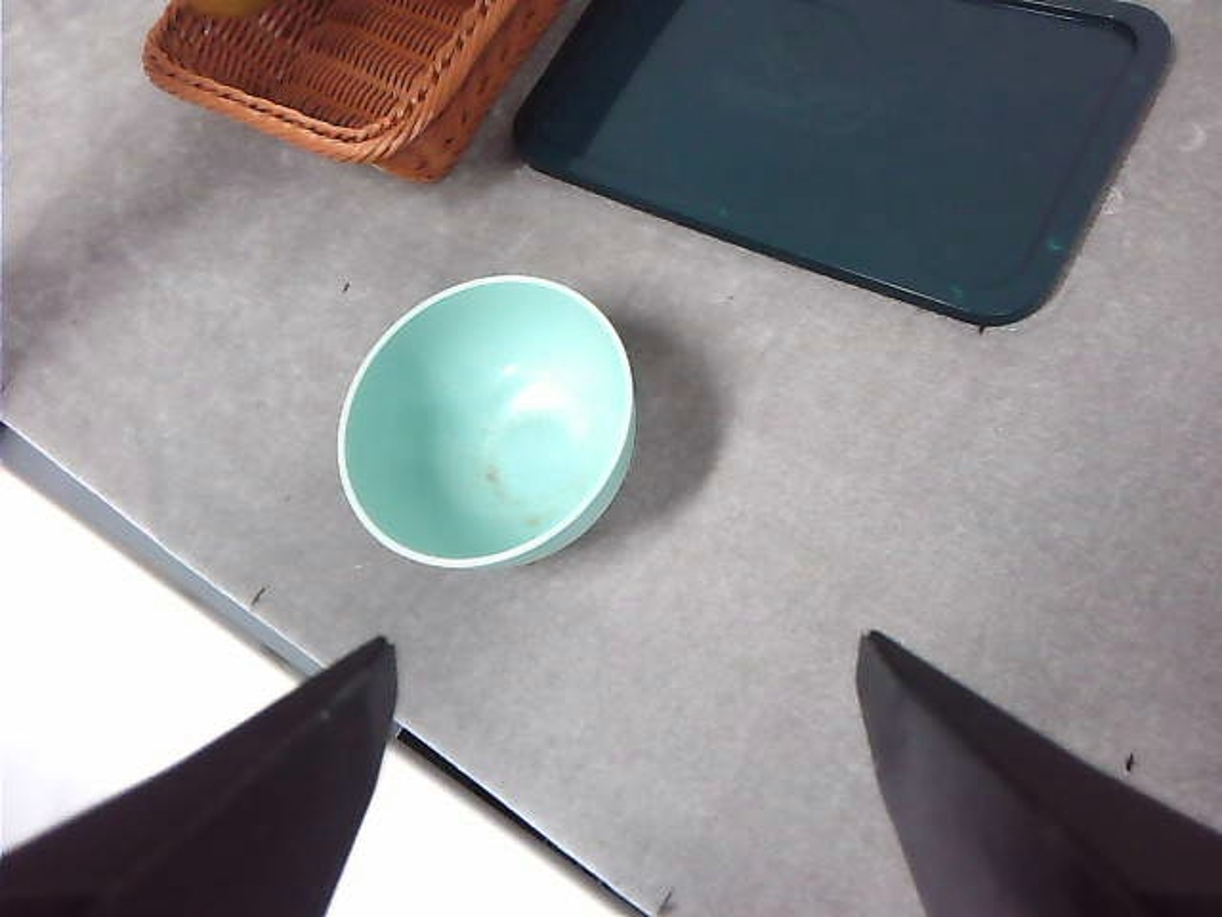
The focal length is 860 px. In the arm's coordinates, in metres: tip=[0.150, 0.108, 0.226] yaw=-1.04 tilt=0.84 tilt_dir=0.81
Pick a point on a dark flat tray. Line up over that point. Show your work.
Dark flat tray: at (850, 144)
Going straight down, the gripper lands at: (800, 774)
Gap right in the image ≈ 0.045 m
Gap up in the image ≈ 0.264 m
Image right, in the arm's axes = (cos(yaw), sin(yaw)) = (cos(-1.04), sin(-1.04)) = (0.506, -0.862)
Image up, in the arm's axes = (-sin(yaw), cos(yaw)) = (0.862, 0.506)
Move = gap right · image right + gap up · image up = 0.045 · (0.506, -0.862) + 0.264 · (0.862, 0.506) = (0.250, 0.095) m
Goal = tip + move = (0.150, 0.108) + (0.250, 0.095) = (0.400, 0.203) m
Length of the move = √(0.250² + 0.095²) = 0.267 m
Lined up already (within 0.02 m)? 0.267 ≥ 0.02, so no
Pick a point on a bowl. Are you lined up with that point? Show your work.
Bowl: at (487, 423)
Going straight down, the gripper lands at: (800, 774)
Gap right in the image ≈ -0.123 m
Gap up in the image ≈ 0.148 m
Image right, in the arm's axes = (cos(yaw), sin(yaw)) = (cos(-1.04), sin(-1.04)) = (0.506, -0.862)
Image up, in the arm's axes = (-sin(yaw), cos(yaw)) = (0.862, 0.506)
Move = gap right · image right + gap up · image up = -0.123 · (0.506, -0.862) + 0.148 · (0.862, 0.506) = (0.065, 0.181) m
Goal = tip + move = (0.150, 0.108) + (0.065, 0.181) = (0.215, 0.289) m
Length of the move = √(0.065² + 0.181²) = 0.192 m
Lined up (within 0.02 m)? 0.192 ≥ 0.02, so no
